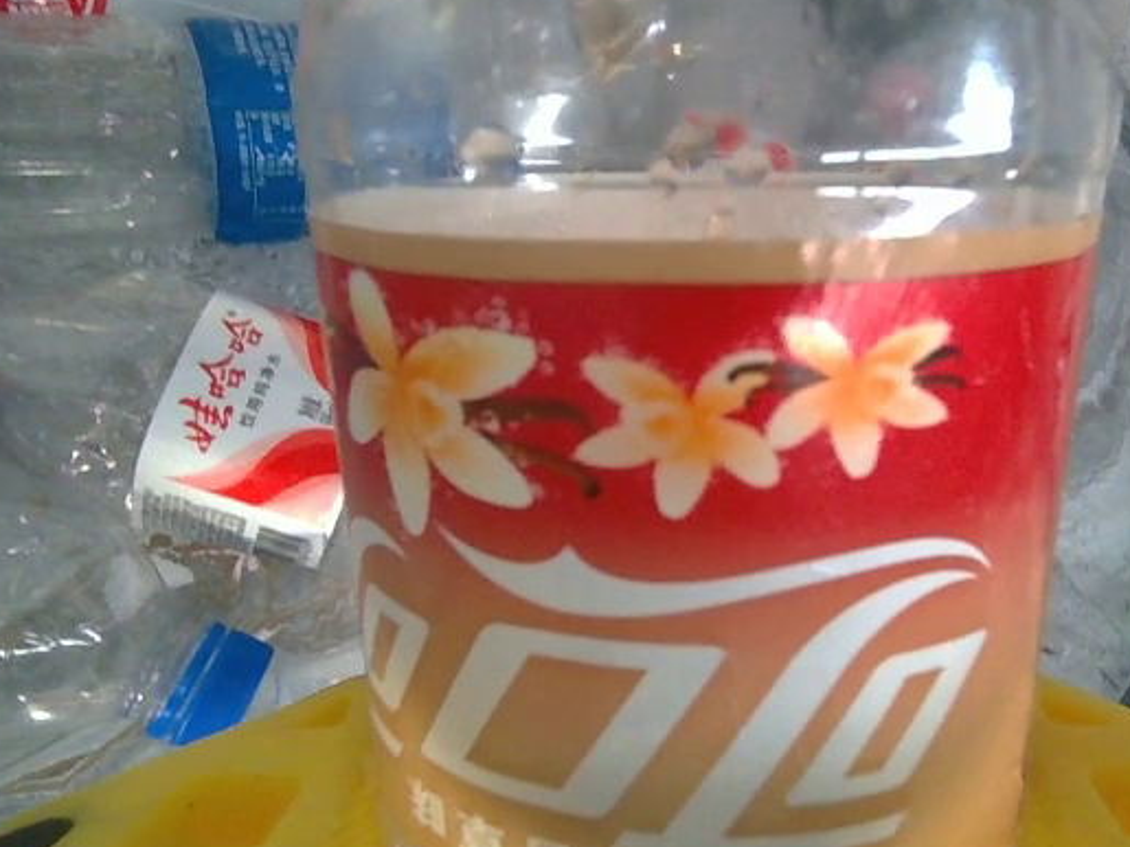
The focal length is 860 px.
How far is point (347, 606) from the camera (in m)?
0.27
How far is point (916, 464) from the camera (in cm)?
5.3
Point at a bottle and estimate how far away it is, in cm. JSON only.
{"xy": [123, 130], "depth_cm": 24.1}
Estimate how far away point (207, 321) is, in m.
0.22
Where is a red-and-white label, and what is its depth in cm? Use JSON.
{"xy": [235, 470], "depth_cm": 21.2}
